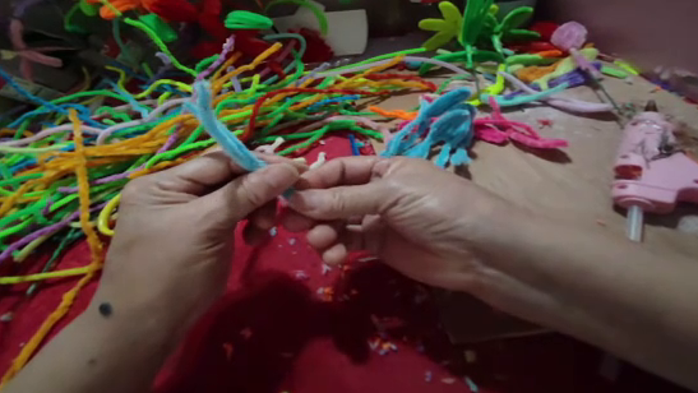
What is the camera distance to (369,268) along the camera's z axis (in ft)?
0.944

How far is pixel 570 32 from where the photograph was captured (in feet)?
1.266

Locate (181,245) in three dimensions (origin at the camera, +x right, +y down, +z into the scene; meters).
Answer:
(-0.070, 0.026, 0.175)

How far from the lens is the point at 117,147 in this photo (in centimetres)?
34.2

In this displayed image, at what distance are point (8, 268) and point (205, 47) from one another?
1.032ft

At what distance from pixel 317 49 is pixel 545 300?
0.416 meters

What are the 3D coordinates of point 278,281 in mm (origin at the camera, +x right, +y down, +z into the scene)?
(-48, 70, 287)

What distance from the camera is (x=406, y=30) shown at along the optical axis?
504mm

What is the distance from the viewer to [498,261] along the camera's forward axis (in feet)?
0.631

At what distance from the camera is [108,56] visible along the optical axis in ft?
1.359

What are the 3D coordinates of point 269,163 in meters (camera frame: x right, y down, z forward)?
(-0.040, -0.022, 0.200)

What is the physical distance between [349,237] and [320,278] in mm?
65

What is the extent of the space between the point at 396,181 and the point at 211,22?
31.6 cm

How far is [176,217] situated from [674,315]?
0.647 feet

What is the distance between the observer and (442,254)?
0.201 m

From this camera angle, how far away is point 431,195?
0.642 feet

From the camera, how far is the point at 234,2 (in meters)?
0.429
